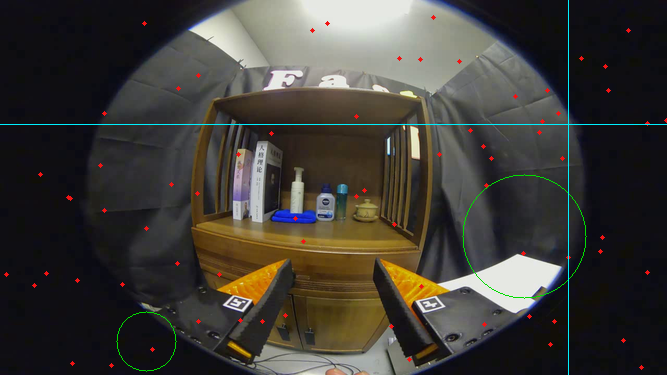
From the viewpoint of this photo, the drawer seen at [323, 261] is 0.308 m away.
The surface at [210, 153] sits 0.836 m from the camera.
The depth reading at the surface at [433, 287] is 0.083 m.
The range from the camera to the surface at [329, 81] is 1.168 m.
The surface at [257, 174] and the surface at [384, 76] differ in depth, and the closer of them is the surface at [257, 174].
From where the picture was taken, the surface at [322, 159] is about 0.676 m away.
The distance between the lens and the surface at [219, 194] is 0.431 m.
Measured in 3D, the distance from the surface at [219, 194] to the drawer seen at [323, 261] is 0.380 m.
